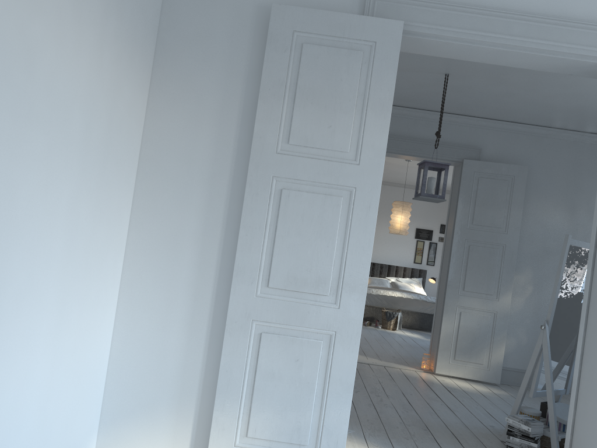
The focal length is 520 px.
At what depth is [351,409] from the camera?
12.8 ft

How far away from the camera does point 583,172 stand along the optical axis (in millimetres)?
5667

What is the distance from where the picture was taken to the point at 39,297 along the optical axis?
182cm

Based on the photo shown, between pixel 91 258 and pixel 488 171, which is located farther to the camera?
pixel 488 171

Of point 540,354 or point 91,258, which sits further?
point 540,354

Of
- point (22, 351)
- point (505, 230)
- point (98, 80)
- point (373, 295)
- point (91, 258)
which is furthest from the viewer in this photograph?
point (373, 295)

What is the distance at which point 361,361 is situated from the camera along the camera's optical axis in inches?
222

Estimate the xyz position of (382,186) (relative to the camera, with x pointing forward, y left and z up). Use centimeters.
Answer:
(1127, -184, 103)

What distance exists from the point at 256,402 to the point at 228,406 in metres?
0.14

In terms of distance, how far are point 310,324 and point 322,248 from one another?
38 cm

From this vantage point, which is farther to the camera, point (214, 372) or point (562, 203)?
point (562, 203)

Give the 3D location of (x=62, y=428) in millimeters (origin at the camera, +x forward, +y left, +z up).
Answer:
(2170, 990, -818)

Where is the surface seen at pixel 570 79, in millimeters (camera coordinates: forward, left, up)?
(4194, -2207, 1253)

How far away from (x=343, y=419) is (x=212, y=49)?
77.7 inches

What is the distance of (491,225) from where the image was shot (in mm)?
5524

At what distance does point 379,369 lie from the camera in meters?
5.43

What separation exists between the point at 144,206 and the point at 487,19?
1.99m

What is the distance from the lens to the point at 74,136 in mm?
1907

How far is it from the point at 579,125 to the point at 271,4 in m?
4.10

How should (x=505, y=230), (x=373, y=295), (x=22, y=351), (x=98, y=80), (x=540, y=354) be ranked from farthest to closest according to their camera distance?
(x=373, y=295) > (x=505, y=230) > (x=540, y=354) > (x=98, y=80) > (x=22, y=351)

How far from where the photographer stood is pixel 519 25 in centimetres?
263

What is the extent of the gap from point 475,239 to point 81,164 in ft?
14.7

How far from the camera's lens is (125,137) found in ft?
7.94
